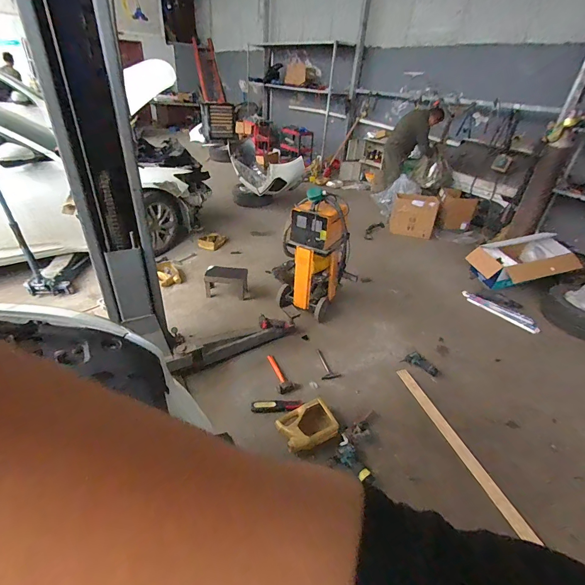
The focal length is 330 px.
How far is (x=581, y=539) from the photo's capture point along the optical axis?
5.164 feet

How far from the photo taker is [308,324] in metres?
2.386

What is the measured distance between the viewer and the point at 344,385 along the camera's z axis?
204.4cm

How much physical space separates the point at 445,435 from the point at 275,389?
975 millimetres

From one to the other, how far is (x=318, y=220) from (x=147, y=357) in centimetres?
142.9

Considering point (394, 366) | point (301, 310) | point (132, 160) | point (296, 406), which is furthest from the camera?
point (301, 310)

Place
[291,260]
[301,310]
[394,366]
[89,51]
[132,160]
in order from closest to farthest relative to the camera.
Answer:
[89,51] < [132,160] < [394,366] < [301,310] < [291,260]

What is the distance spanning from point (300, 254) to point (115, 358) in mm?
1565

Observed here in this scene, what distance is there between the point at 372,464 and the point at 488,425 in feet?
2.591

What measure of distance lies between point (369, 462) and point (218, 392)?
90.7 centimetres

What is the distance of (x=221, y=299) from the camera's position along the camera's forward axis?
2613 millimetres

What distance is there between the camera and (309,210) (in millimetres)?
2137

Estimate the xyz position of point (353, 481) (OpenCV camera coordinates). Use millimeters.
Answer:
(295, 917, 1604)

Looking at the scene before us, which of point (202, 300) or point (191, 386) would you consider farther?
point (202, 300)

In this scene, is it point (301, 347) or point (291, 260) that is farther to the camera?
point (291, 260)

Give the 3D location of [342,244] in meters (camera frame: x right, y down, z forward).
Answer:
(0.357, -0.342, 2.363)

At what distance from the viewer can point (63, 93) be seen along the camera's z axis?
1226 millimetres

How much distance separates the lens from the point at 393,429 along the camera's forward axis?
1.793 metres

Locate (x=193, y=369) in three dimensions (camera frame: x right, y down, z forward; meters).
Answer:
(-0.575, 0.449, 1.921)

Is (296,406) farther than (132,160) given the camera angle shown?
Yes

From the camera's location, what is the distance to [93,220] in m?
1.461

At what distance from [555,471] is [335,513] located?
1.190 metres

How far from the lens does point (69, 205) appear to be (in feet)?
4.907
